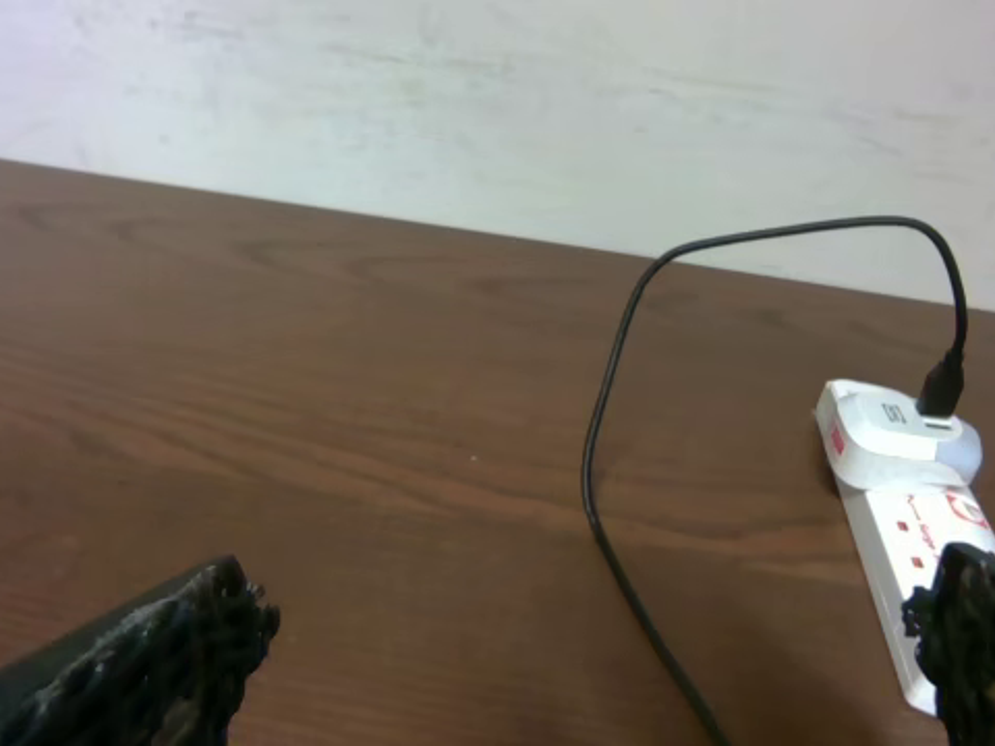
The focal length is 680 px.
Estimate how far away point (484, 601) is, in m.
0.285
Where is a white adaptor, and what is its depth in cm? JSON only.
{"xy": [902, 454], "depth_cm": 33.5}
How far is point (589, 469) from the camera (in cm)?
35.9
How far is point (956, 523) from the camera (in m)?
0.317
